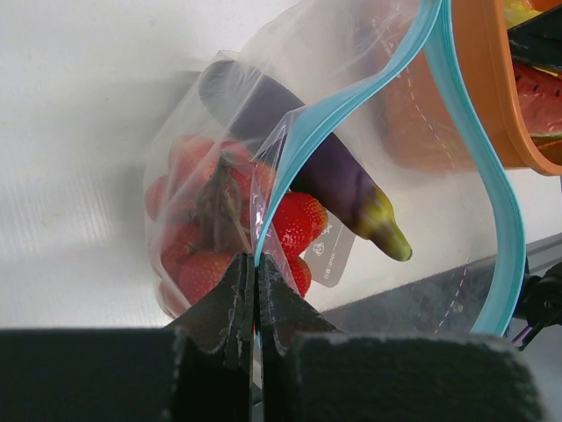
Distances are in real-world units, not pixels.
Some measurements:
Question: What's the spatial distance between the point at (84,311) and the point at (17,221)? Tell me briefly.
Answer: The distance is about 90 mm.

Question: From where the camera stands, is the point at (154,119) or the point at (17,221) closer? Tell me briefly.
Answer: The closer one is the point at (17,221).

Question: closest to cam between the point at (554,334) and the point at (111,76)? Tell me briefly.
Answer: The point at (111,76), by the look of it.

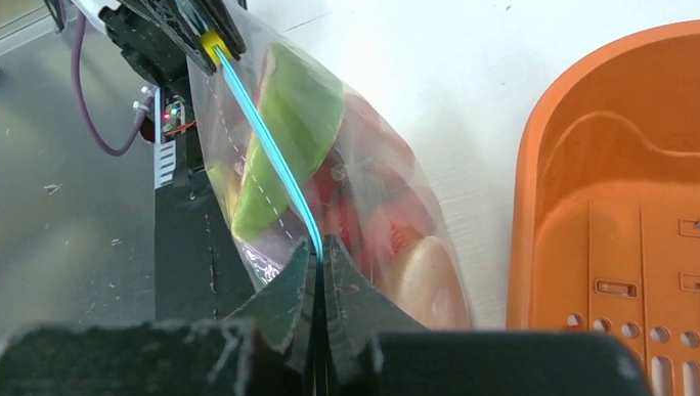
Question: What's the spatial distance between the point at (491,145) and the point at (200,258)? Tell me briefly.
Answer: The distance is about 293 mm.

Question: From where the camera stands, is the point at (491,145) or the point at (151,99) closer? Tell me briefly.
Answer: The closer one is the point at (491,145).

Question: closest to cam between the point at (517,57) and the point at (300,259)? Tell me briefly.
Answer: The point at (300,259), by the look of it.

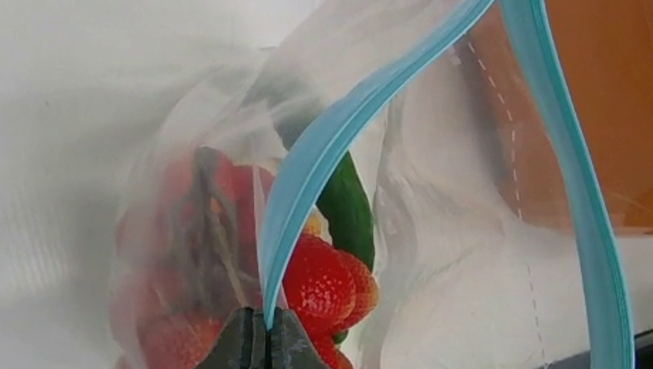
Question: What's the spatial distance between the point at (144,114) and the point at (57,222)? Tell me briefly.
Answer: The distance is about 83 mm.

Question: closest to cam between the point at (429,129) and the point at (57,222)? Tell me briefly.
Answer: The point at (57,222), by the look of it.

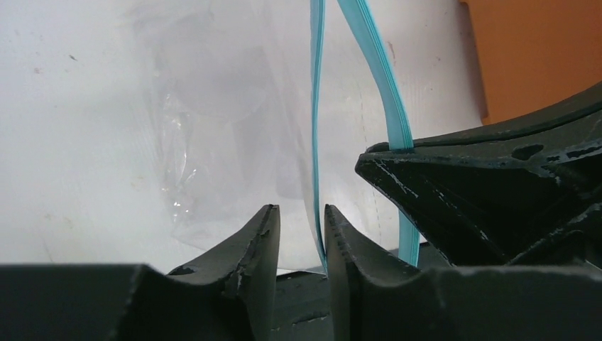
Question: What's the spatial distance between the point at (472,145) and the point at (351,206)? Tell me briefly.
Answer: The distance is about 245 mm.

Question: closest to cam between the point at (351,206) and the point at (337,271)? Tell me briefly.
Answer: The point at (337,271), by the look of it.

